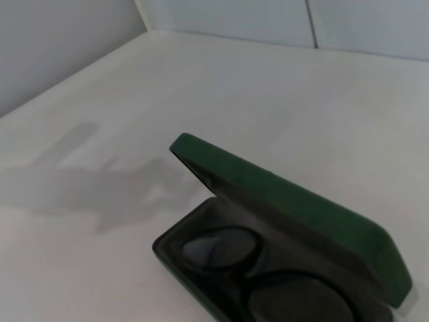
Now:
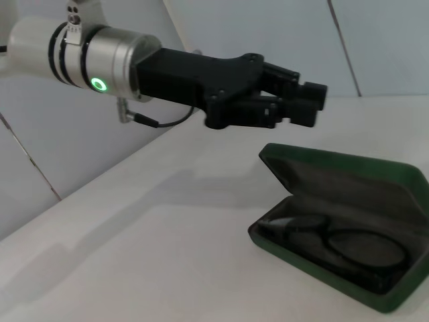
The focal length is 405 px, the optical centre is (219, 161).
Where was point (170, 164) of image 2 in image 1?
[90, 114]
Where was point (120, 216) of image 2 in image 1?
[21, 181]
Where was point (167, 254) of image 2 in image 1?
[67, 245]
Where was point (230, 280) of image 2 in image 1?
[136, 292]
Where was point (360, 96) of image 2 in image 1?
[316, 47]
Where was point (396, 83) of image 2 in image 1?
[359, 39]
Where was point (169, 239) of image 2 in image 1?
[72, 222]
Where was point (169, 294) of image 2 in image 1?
[60, 303]
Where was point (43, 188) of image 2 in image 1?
out of view
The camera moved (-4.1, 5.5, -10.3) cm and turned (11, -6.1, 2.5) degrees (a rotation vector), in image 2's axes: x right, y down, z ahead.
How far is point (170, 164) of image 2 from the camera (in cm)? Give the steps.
In image 1: (90, 114)
Lens distortion: small
Without the rotation = (90, 114) rotated by (-11, 6.1, -2.5) degrees = (136, 197)
Shift in x = 136 - 170 = -34 px
Pixels from centre = 136 - 219 = -83 px
Depth = (focal length · move right - pixels from centre · move ahead) / shift = (405 · (-4.1) - (-83) · (-10.3)) / (-34) = (-1660.5 - 854.9) / (-34) = -2515.4 / (-34) = 74.0 cm
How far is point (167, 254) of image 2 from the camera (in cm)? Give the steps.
In image 1: (67, 245)
Lens distortion: small
Without the rotation = (67, 245) rotated by (-11, 6.1, -2.5) degrees = (112, 332)
Shift in y = 332 - 254 = 78 px
Pixels from centre = 332 - 161 = 171 px
Depth = (focal length · move down - pixels from centre · move ahead) / shift = (405 · 5.5 - 171 · (-10.3)) / 78 = (2227.5 - (-1761.3)) / 78 = 3988.8 / 78 = 51.1 cm
